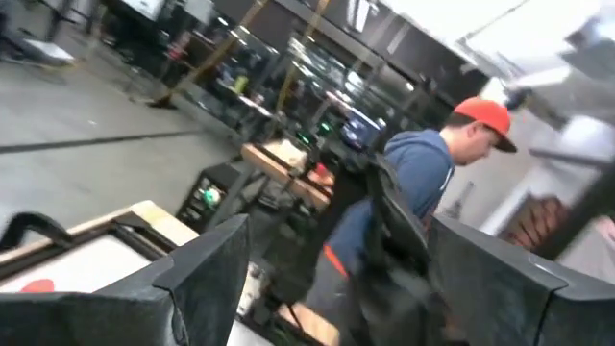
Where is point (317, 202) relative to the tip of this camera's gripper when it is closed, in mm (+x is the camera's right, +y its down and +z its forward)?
(34, 143, 1835)

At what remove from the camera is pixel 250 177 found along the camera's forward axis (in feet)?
7.303

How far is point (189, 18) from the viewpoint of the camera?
4526 millimetres

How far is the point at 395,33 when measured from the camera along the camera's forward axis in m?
4.597

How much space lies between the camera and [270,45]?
4.595 meters

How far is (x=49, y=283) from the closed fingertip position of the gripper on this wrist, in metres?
0.534

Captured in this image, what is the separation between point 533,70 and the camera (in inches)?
151.41

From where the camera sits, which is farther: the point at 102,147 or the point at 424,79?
the point at 424,79

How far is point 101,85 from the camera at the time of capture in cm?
392.5

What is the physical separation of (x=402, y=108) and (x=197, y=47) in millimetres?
3106

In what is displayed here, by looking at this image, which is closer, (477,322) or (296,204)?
(477,322)

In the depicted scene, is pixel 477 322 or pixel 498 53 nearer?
pixel 477 322

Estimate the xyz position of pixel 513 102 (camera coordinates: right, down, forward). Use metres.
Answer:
(2.897, -1.056, 4.401)

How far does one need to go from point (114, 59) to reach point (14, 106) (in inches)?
103.30

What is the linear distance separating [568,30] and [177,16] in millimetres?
4799

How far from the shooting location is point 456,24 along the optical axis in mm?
4030

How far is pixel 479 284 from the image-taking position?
78 millimetres

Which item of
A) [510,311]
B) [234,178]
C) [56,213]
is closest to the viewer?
[510,311]

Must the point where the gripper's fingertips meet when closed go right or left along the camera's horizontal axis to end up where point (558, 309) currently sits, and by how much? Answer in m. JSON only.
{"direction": "right", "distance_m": 0.035}

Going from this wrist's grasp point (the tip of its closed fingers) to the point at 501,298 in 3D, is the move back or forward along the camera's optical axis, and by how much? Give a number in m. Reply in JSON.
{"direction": "back", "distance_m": 0.039}

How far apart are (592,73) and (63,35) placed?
6538 millimetres

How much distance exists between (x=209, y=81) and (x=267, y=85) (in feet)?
2.724

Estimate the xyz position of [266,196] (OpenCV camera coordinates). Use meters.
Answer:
(-0.432, 0.199, 3.069)

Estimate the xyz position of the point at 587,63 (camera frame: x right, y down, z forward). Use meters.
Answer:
(2.773, -1.126, 3.085)

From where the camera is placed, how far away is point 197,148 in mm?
3982

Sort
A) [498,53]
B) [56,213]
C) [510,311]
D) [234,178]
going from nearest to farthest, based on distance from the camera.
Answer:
[510,311] < [56,213] < [234,178] < [498,53]

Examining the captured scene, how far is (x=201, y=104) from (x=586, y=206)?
488.0 centimetres
